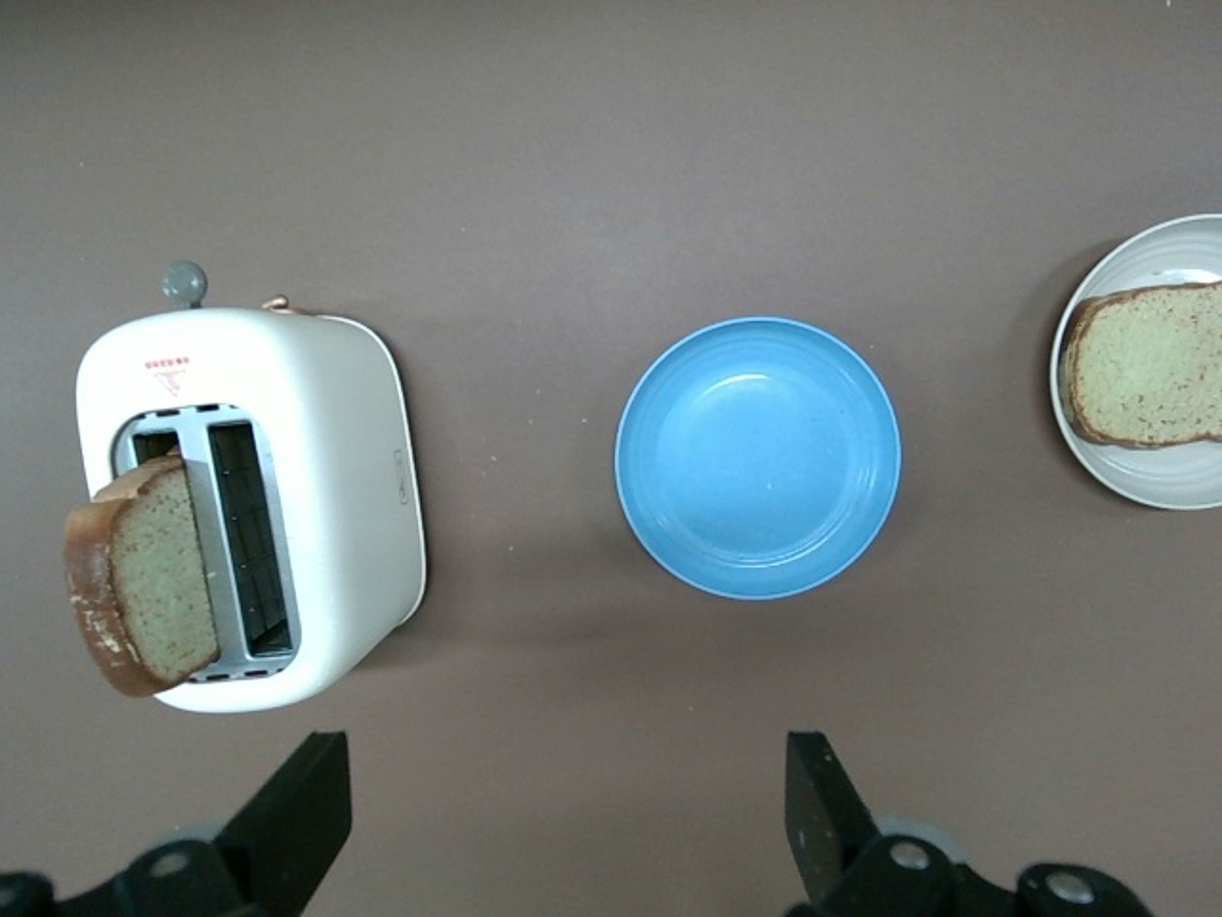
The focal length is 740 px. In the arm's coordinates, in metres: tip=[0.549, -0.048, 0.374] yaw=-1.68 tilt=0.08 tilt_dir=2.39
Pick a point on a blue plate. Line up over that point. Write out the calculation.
Blue plate: at (757, 447)
Where the gripper would land: (629, 474)
Offset right in the image ≈ 0.092 m
Offset up in the image ≈ 0.015 m
Image right, in the arm's axes = (cos(yaw), sin(yaw)) = (cos(-1.68), sin(-1.68)) = (-0.109, -0.994)
Image up, in the arm's axes = (-sin(yaw), cos(yaw)) = (0.994, -0.109)
Move = offset right × image right + offset up × image up = 0.092 × (-0.109, -0.994) + 0.015 × (0.994, -0.109) = (0.005, -0.093) m
Target = tip + move = (0.549, -0.048) + (0.005, -0.093) = (0.554, -0.141) m
Distance to move = √(0.005² + (-0.093)²) = 0.093 m
Lined up before moving (within 0.02 m)? 0.093 ≥ 0.02, so no
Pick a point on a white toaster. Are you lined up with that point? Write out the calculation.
White toaster: at (277, 402)
Where the gripper would land: (629, 474)
Offset right in the image ≈ -0.178 m
Offset up in the image ≈ 0.065 m
Image right, in the arm's axes = (cos(yaw), sin(yaw)) = (cos(-1.68), sin(-1.68)) = (-0.109, -0.994)
Image up, in the arm's axes = (-sin(yaw), cos(yaw)) = (0.994, -0.109)
Move = offset right × image right + offset up × image up = -0.178 × (-0.109, -0.994) + 0.065 × (0.994, -0.109) = (0.084, 0.170) m
Target = tip + move = (0.549, -0.048) + (0.084, 0.170) = (0.633, 0.122) m
Distance to move = √(0.084² + 0.170²) = 0.190 m
Lined up (within 0.02 m)? 0.190 ≥ 0.02, so no
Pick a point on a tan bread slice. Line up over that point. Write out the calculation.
Tan bread slice: at (138, 583)
Where the gripper would land: (629, 474)
Offset right in the image ≈ -0.223 m
Offset up in the image ≈ -0.015 m
Image right, in the arm's axes = (cos(yaw), sin(yaw)) = (cos(-1.68), sin(-1.68)) = (-0.109, -0.994)
Image up, in the arm's axes = (-sin(yaw), cos(yaw)) = (0.994, -0.109)
Move = offset right × image right + offset up × image up = -0.223 × (-0.109, -0.994) + (-0.015) × (0.994, -0.109) = (0.009, 0.223) m
Target = tip + move = (0.549, -0.048) + (0.009, 0.223) = (0.558, 0.175) m
Distance to move = √(0.009² + 0.223²) = 0.223 m
Lined up before moving (within 0.02 m)? 0.223 ≥ 0.02, so no
